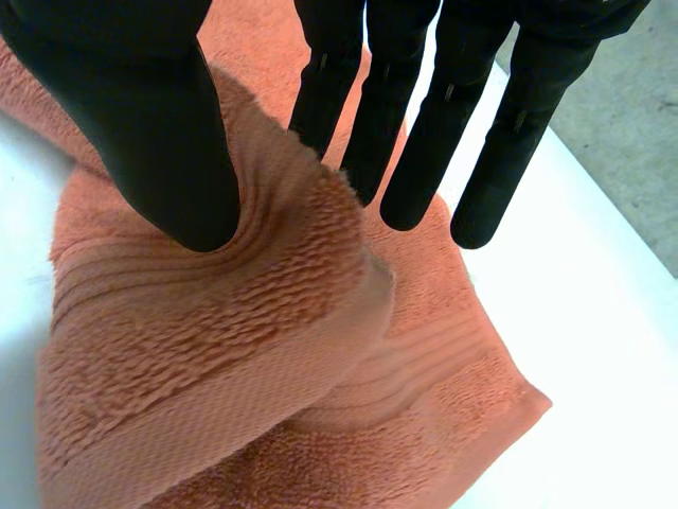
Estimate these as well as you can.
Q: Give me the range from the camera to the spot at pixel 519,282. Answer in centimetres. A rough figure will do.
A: 30 cm, roughly.
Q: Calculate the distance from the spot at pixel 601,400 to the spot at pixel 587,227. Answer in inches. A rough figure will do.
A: They're about 9 in apart.
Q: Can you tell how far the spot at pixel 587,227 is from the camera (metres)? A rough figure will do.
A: Somewhere near 0.44 m.
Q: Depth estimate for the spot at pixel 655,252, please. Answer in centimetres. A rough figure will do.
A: Approximately 53 cm.
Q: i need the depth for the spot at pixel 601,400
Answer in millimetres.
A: 283 mm, roughly.
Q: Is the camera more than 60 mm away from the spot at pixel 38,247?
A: yes
